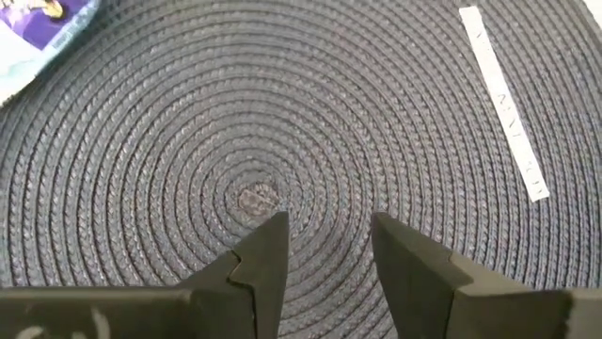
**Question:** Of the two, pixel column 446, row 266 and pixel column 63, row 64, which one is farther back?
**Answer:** Pixel column 63, row 64, I'd say.

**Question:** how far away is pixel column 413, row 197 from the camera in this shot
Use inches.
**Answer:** It's 5.2 in away.

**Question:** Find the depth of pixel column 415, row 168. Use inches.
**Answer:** 5.4 in, roughly.

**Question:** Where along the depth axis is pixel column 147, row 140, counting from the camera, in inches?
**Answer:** Estimated at 5.0 in.

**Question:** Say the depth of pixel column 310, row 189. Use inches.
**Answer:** Looks like 5.1 in.

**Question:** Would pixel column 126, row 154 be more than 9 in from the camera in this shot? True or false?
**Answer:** False.

